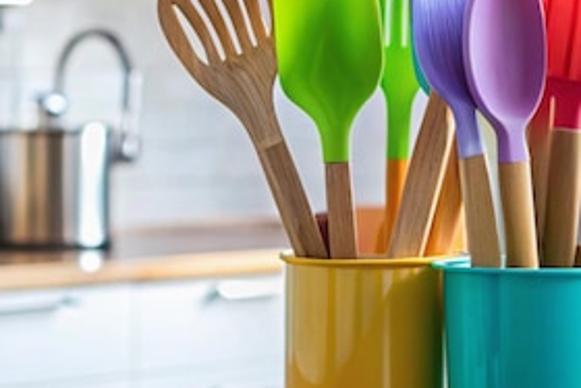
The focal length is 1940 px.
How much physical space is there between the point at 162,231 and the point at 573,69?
3270mm

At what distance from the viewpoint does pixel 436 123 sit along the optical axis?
1.62 m

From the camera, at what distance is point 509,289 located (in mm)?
1547

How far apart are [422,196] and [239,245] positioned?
2.75 m

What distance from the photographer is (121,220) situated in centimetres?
477

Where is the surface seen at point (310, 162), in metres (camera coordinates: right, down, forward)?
(0.05, -0.08, 5.17)

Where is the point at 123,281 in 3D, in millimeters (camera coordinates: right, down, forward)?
(-337, 176, 3918)

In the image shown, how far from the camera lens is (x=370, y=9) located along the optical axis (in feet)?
5.07

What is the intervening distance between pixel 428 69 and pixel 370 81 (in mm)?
65

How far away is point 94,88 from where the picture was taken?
472cm

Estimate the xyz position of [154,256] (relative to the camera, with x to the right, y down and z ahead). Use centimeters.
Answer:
(-29, 13, 407)

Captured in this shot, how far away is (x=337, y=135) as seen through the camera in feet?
5.21

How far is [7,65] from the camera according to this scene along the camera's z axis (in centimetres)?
456

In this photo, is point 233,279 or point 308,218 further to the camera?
point 233,279

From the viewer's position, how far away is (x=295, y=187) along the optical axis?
1.62 meters

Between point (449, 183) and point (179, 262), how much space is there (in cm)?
237

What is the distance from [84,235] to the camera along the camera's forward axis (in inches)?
166

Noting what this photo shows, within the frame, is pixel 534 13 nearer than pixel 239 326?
Yes

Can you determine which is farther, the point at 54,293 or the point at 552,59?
the point at 54,293

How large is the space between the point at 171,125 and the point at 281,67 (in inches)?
131

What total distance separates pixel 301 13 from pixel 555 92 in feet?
0.75
